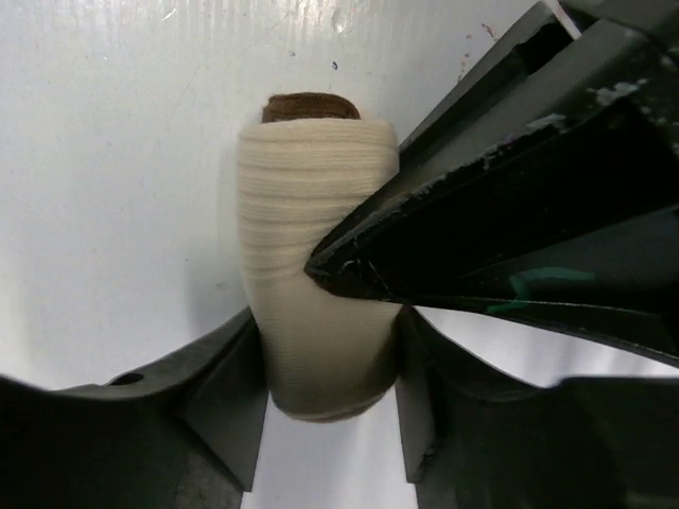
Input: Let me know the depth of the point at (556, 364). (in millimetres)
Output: 203
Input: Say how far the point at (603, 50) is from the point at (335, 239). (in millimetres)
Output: 64
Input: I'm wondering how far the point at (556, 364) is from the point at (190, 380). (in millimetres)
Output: 186
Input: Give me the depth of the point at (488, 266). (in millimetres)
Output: 88
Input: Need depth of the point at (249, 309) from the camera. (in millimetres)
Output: 124
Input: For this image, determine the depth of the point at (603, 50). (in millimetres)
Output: 60
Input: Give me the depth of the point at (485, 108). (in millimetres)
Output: 103
